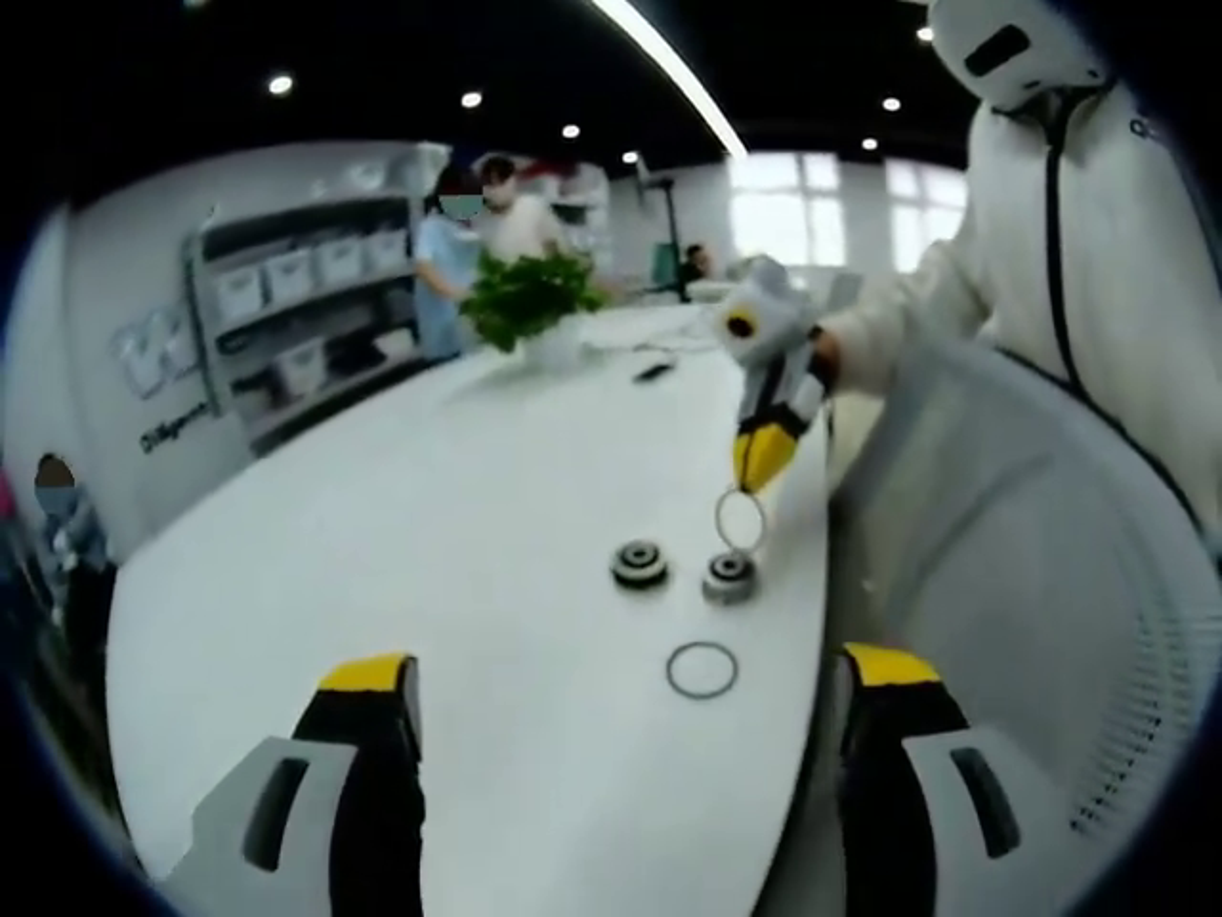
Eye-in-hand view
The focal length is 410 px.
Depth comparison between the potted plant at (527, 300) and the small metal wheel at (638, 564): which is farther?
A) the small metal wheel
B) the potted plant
B
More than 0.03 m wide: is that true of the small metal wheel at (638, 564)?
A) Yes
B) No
A
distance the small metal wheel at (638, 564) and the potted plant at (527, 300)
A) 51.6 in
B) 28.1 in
B
